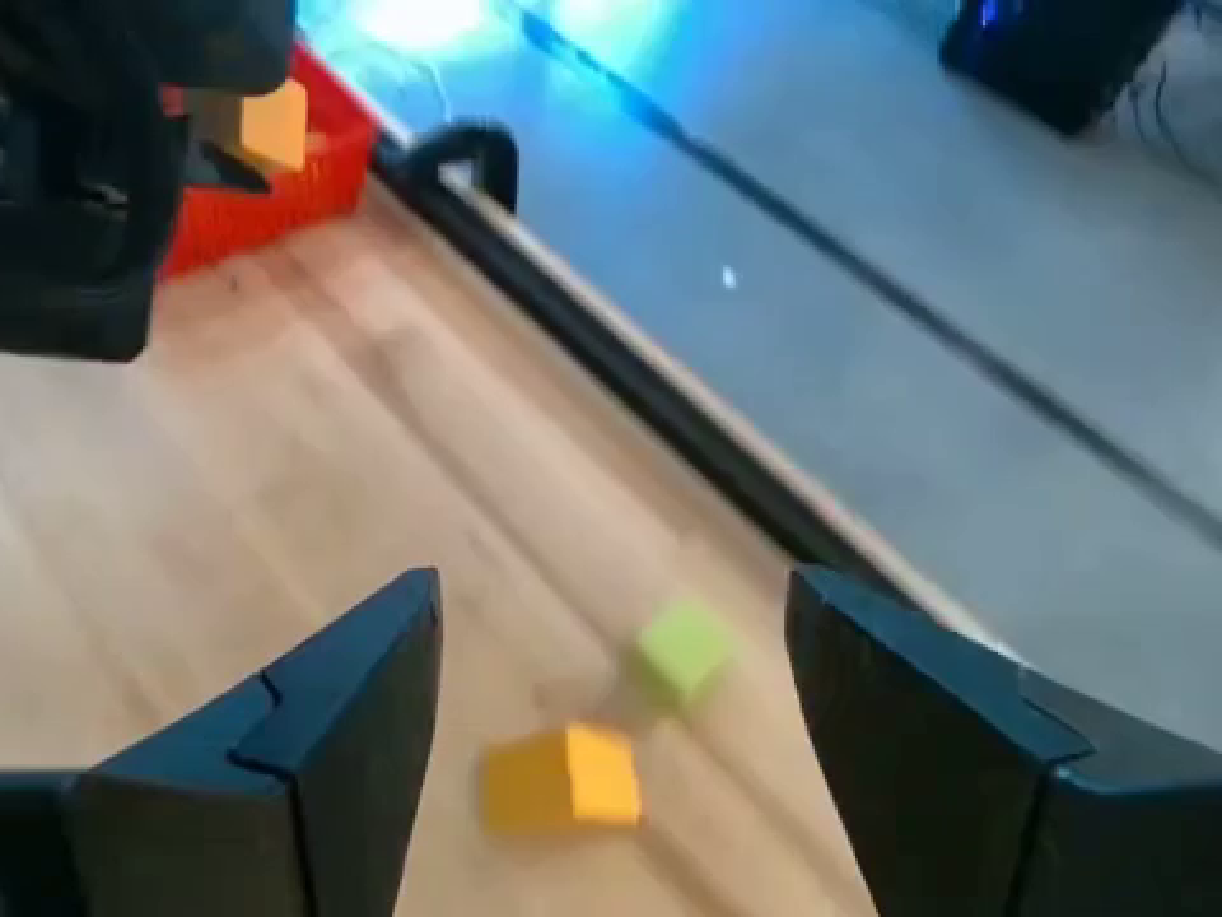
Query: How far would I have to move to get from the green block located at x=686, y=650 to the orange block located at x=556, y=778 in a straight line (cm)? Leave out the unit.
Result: 6.9
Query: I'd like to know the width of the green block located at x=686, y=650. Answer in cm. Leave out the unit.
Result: 3.7
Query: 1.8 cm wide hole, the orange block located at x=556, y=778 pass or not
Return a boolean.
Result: False
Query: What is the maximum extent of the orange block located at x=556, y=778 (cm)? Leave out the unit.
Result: 5.7
